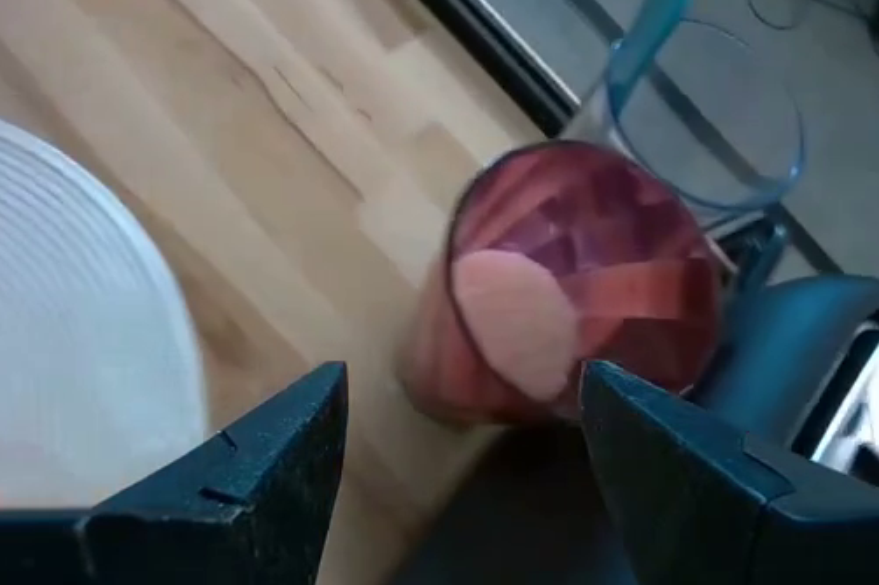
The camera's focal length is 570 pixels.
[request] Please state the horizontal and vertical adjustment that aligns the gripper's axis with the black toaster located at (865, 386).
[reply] right: 10.9 cm / down: 2.0 cm
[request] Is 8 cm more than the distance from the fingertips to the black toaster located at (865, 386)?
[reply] nope
